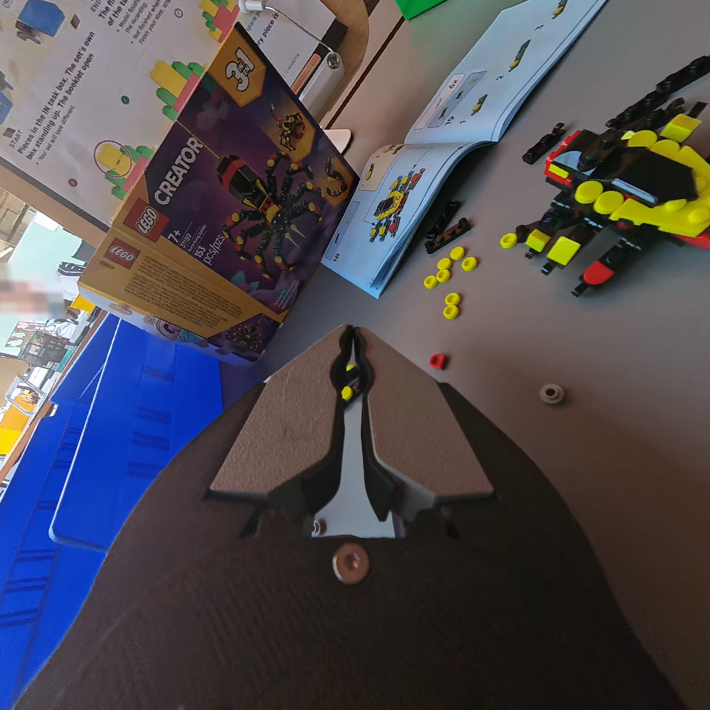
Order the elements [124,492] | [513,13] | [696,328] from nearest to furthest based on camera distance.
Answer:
[696,328] < [124,492] < [513,13]

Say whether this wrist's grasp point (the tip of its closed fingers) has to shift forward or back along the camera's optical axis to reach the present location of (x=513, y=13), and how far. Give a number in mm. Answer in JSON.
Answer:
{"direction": "forward", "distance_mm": 92}

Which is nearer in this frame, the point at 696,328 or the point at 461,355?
the point at 696,328

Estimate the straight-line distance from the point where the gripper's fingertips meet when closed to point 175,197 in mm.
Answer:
164

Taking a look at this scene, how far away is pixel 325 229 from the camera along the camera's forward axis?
0.911 ft

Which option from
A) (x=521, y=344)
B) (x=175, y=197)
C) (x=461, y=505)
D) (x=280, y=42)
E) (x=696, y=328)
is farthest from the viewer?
(x=280, y=42)

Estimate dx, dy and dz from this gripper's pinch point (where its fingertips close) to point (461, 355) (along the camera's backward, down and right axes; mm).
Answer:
(-3, 15, 56)

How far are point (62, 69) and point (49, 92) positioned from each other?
0.022 m

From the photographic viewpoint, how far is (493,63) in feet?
0.764

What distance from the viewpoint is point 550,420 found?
11.9 cm

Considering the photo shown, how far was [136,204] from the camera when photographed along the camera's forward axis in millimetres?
196

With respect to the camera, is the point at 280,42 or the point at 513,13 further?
the point at 280,42

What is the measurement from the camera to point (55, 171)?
264 mm

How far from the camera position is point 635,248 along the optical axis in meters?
0.116

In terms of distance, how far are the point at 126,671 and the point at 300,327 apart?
0.236 meters

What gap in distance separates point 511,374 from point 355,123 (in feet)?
1.259

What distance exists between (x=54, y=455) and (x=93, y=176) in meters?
0.298

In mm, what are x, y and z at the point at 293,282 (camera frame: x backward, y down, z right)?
(-279, -68, -57)

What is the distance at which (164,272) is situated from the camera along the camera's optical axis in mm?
219

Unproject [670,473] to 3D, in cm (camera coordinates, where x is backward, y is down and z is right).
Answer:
(-9.3, 3.7, 9.9)

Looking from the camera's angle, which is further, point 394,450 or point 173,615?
point 394,450

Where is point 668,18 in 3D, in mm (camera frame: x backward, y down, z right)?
(-154, -174, 162)

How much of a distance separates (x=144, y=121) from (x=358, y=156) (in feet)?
0.663

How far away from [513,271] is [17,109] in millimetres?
414

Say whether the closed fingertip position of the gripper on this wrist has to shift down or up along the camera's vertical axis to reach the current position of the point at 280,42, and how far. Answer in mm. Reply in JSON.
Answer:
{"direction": "up", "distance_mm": 274}

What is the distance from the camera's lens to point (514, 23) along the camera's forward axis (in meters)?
0.238

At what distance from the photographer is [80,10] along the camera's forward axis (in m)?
0.247
